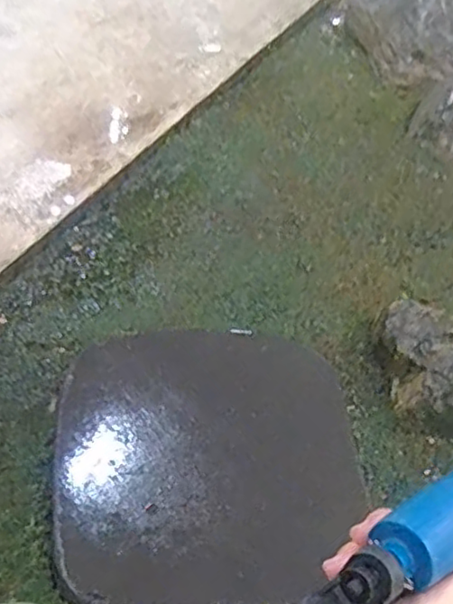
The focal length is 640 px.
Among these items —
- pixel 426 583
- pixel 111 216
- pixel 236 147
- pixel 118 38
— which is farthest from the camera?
pixel 118 38

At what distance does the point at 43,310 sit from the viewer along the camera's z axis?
1.121 m

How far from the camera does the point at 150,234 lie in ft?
4.172

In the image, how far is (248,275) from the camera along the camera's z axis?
119.0cm

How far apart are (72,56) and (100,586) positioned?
1.242m

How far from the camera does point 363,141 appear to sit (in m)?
1.506

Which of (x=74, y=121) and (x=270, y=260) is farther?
(x=74, y=121)

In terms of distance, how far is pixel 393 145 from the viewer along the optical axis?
1492 millimetres

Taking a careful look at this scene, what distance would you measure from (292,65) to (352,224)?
2.031 feet

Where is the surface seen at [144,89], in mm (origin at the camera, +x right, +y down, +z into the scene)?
(-181, -452, 1542)

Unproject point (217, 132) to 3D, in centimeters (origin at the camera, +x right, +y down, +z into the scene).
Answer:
(-2.0, -35.3, 149.2)

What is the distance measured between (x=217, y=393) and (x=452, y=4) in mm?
1109

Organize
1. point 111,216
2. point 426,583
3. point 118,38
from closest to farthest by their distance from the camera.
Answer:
point 426,583
point 111,216
point 118,38

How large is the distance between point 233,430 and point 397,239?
532mm

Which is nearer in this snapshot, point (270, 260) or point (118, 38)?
point (270, 260)

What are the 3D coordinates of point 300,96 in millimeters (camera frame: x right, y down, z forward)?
(169, -460, 1622)

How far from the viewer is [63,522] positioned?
80.6 centimetres

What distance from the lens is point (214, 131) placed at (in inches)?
58.73

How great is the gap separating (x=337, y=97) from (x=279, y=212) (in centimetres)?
44.5

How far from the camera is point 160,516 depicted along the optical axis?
0.832 meters

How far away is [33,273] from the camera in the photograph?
1.172m

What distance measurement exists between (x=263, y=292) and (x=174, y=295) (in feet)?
0.514

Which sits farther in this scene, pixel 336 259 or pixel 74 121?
pixel 74 121
